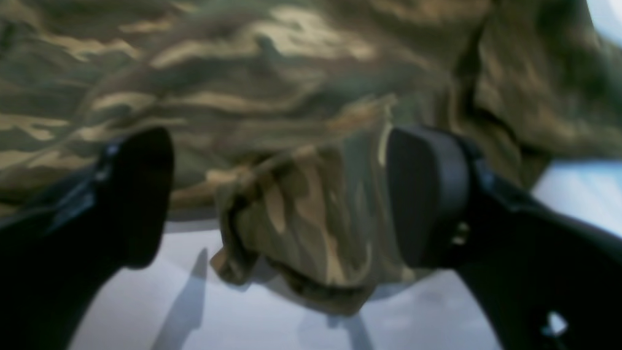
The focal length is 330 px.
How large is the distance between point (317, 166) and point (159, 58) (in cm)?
11.9

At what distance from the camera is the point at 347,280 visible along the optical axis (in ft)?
0.647

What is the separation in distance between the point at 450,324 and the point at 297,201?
12.6 centimetres

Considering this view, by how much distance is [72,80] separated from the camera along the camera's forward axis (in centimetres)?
21.1

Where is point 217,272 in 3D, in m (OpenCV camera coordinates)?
(-0.061, 0.063, 0.215)

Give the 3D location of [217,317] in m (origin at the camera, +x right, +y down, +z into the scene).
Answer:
(-0.063, 0.094, 0.219)

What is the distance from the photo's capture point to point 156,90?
0.201m

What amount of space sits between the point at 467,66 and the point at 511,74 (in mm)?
27

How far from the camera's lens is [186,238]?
0.224 metres

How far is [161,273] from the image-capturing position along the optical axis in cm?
22.1

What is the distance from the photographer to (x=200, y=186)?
203 mm

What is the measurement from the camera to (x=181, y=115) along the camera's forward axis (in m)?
0.205

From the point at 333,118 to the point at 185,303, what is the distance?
0.512 ft

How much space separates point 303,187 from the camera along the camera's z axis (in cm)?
19.8

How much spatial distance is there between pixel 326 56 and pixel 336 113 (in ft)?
0.128

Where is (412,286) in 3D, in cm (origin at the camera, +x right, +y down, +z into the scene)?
(6.5, 7.2, 22.2)

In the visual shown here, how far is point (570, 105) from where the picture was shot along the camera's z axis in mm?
226

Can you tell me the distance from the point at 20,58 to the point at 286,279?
0.768 ft
